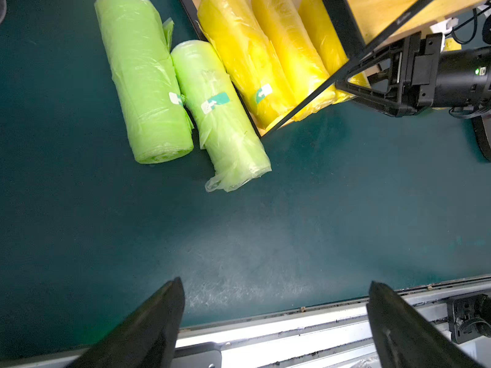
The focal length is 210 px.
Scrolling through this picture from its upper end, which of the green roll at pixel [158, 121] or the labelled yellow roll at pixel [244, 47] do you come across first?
the labelled yellow roll
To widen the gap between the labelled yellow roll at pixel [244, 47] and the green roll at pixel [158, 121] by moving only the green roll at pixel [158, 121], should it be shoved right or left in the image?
left
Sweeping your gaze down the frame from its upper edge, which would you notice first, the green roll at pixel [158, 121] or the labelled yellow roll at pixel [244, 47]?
the labelled yellow roll
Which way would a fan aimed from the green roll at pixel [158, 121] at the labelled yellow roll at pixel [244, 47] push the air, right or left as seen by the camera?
right
